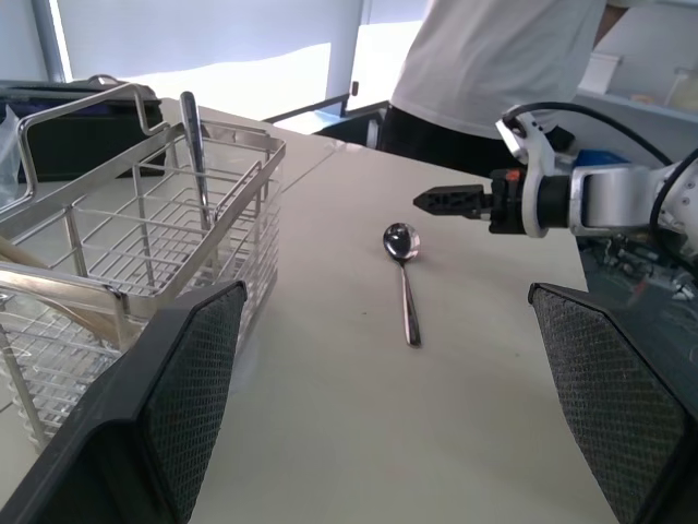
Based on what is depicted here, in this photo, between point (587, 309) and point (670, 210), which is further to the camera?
point (670, 210)

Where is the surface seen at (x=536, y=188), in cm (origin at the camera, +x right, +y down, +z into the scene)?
(15.1, -6.1, 35.1)

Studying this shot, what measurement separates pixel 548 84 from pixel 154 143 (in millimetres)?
839

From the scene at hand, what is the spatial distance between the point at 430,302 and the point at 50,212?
29.7 cm

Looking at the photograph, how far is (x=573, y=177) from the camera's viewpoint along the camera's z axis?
0.339 m

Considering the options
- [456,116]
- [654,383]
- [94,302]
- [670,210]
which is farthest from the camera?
[456,116]

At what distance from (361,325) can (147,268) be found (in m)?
0.168

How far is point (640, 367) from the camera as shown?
6.4 centimetres

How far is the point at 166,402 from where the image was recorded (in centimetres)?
6.2

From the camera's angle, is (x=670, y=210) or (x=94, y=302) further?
(x=670, y=210)

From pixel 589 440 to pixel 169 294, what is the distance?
0.137 m

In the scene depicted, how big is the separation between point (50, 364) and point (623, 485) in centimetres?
22.4

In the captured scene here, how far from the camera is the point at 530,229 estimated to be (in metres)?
0.364

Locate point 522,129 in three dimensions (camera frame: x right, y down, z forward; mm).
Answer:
(143, -111, 357)

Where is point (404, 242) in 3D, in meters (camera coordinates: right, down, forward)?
(0.055, -0.021, 0.446)

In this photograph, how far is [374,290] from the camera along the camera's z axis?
40.1 cm

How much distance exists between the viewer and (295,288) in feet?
1.271

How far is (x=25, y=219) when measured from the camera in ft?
0.608

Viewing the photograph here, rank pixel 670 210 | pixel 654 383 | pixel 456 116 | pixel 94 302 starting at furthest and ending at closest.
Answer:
pixel 456 116 > pixel 670 210 > pixel 94 302 > pixel 654 383

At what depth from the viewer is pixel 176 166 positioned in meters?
0.308

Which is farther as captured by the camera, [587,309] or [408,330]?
[408,330]

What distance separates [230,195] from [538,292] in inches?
7.34

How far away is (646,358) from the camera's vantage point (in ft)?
0.211
